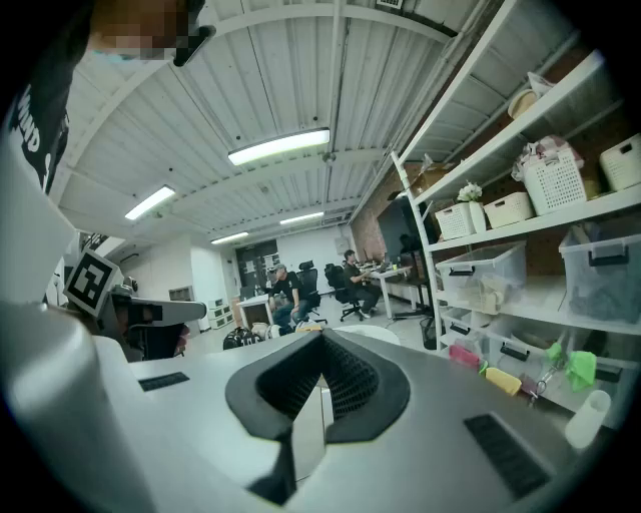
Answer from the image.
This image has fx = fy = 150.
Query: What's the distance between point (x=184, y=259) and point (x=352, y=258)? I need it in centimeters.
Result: ~424.2 centimeters
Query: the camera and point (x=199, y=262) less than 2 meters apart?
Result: No
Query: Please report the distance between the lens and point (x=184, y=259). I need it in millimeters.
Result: Estimated at 3248 millimeters.
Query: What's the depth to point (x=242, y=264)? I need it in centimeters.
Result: Point (x=242, y=264) sits about 464.0 centimeters away.
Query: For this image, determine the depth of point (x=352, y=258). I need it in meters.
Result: Roughly 2.674 meters.
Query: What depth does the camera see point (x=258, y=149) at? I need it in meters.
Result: The camera is 1.442 meters from point (x=258, y=149).
